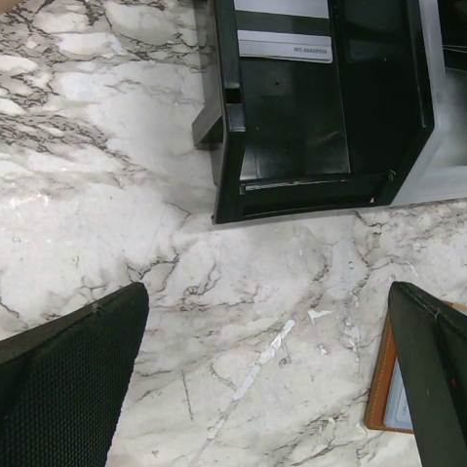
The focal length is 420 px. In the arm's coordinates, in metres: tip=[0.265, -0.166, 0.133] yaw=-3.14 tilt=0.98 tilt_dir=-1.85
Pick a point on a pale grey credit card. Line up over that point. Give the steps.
Pale grey credit card: pixel (283, 25)
Where the gripper would land: (197, 276)
Error right in the image ≈ 0.052 m
Error up in the image ≈ 0.166 m
Image right, in the arm's axes = (cos(yaw), sin(yaw)) = (cos(-3.14), sin(-3.14)) = (-1.000, -0.002)
Image up, in the arm's axes = (-sin(yaw), cos(yaw)) = (0.002, -1.000)
Move = error right · image right + error up · image up = 0.052 · (-1.000, -0.002) + 0.166 · (0.002, -1.000) = (-0.052, -0.166) m
Target = tip + move = (0.265, -0.166) + (-0.052, -0.166) = (0.213, -0.332) m
Distance to move = √((-0.052)² + (-0.166)²) = 0.174 m
Lined up already (within 0.02 m)? 0.174 ≥ 0.02, so no
